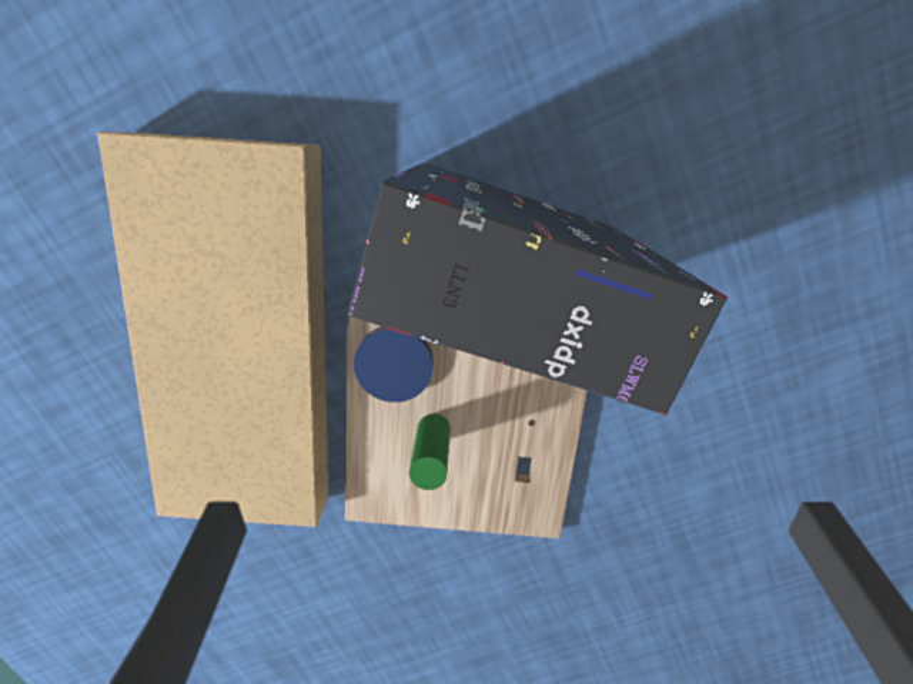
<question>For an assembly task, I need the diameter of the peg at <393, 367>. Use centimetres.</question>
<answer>4.3</answer>
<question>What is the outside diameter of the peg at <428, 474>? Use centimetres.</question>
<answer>1.9</answer>
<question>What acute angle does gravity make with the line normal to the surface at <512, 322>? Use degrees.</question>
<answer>0</answer>
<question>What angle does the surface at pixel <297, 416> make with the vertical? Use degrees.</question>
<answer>90</answer>
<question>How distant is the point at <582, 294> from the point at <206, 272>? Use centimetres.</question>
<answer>19.6</answer>
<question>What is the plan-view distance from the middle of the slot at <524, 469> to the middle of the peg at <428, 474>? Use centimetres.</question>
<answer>6.0</answer>
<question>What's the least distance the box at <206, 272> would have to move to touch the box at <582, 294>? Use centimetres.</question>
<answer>4.2</answer>
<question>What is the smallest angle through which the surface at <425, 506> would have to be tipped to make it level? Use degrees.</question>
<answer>0</answer>
